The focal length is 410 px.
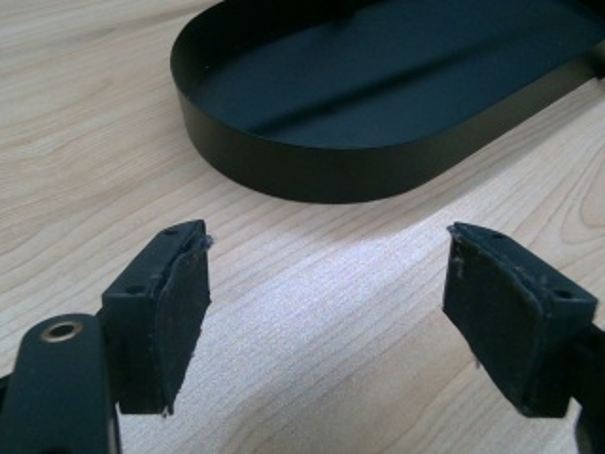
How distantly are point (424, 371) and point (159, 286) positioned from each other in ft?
0.312

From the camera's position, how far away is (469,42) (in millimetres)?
257

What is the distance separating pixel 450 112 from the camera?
21.4cm

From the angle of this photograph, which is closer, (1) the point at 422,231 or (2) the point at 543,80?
(1) the point at 422,231

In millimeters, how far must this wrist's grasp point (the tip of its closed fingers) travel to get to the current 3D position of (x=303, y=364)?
41

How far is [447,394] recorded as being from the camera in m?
0.128

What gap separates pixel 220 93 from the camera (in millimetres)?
220

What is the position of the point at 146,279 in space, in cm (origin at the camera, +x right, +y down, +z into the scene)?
(-2.8, 0.9, 7.2)

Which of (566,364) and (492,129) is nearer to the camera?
(566,364)

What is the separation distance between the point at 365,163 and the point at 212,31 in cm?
12.8

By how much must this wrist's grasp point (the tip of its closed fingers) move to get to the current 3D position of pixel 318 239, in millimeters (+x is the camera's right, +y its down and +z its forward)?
(0, -3, 50)

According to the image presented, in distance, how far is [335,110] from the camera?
0.698 ft

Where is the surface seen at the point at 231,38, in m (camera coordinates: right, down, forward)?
(-0.041, -0.110, 0.237)

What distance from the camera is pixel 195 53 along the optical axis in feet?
0.707

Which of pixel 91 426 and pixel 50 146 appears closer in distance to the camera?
pixel 91 426

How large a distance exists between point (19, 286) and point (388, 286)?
13.6 cm

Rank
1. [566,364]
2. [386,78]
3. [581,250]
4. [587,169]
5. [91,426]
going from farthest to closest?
[386,78] > [587,169] > [581,250] > [566,364] > [91,426]

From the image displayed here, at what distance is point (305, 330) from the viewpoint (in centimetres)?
14.0

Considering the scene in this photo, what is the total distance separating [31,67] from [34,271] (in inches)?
6.17

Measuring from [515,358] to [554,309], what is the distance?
1.3 cm

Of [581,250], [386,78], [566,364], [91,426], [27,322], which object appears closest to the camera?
[91,426]

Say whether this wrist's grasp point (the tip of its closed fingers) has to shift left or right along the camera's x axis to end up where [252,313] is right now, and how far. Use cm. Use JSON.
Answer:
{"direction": "left", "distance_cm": 2.3}

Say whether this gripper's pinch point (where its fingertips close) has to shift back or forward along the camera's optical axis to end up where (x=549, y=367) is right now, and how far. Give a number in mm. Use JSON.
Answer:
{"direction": "back", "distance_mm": 44}

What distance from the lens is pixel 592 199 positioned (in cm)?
17.9

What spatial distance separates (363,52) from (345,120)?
0.222ft

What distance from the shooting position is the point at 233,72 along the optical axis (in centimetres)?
23.2

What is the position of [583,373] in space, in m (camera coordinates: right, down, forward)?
(0.045, 0.023, 0.066)
